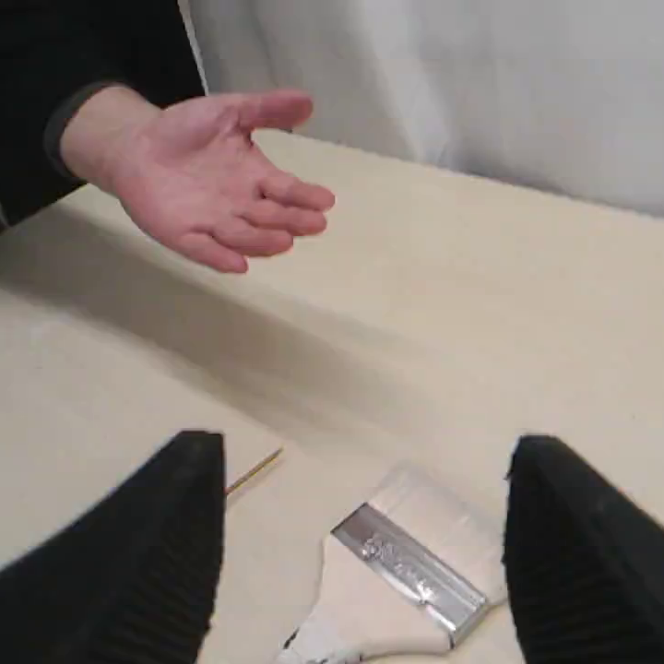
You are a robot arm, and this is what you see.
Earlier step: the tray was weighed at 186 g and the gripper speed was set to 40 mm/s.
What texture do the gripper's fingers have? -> Fine parallel ridges
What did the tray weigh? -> The tray weighed 186 g.
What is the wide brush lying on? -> The wide brush is lying on the pale tabletop.
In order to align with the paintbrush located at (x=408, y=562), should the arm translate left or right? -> right
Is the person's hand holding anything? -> No, the hand is open and empty.
